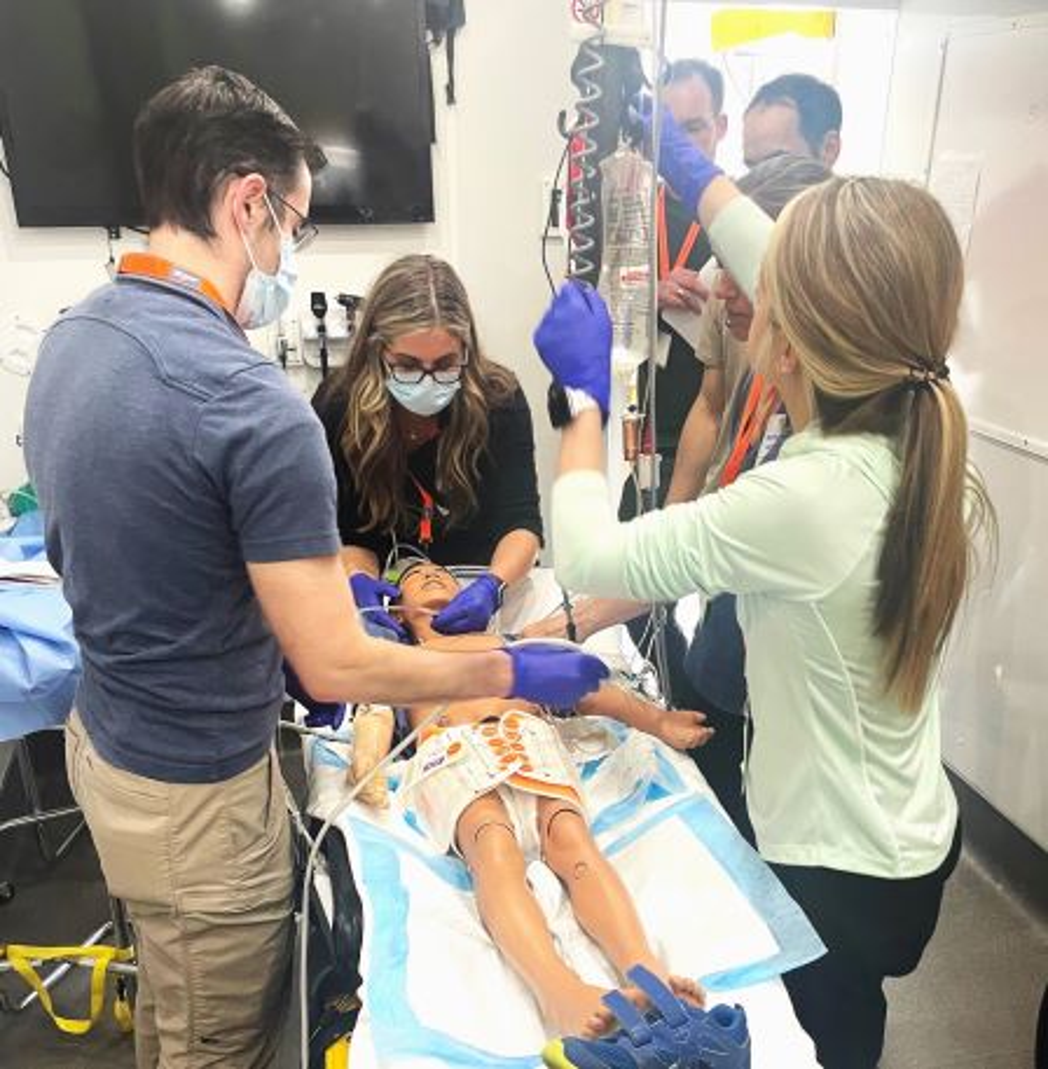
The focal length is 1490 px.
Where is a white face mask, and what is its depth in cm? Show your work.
Pixel: (267, 286)
Edge pixels: (253, 328), (267, 197)
Apparent size = sqrt((267 - 253)^2 + (328 - 197)^2) = 132 px
True size ≈ 16.3 cm
Distance from the camera = focal length * true size / apparent size = 1490 * 16.3 / 132 = 184.0 cm
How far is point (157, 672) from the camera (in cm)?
177.8
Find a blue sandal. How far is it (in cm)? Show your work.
Pixel: (658, 1035)
Edge pixels: (543, 1049), (747, 1030)
Apparent size = sqrt((747 - 543)^2 + (1049 - 1030)^2) = 205 px
True size ≈ 22.4 cm
Distance from the camera = focal length * true size / apparent size = 1490 * 22.4 / 205 = 162.8 cm
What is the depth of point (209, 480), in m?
1.66
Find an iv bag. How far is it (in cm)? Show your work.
Pixel: (628, 256)
Edge pixels: (625, 148), (628, 375)
Apparent size = sqrt((628 - 625)^2 + (375 - 148)^2) = 227 px
True size ≈ 29.3 cm
Distance from the camera = focal length * true size / apparent size = 1490 * 29.3 / 227 = 192.3 cm
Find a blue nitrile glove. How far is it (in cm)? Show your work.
Pixel: (578, 342)
Edge pixels: (564, 284), (604, 415)
Apparent size = sqrt((604 - 564)^2 + (415 - 284)^2) = 137 px
True size ≈ 17.0 cm
Distance from the camera = focal length * true size / apparent size = 1490 * 17.0 / 137 = 184.9 cm
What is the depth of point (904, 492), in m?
1.67
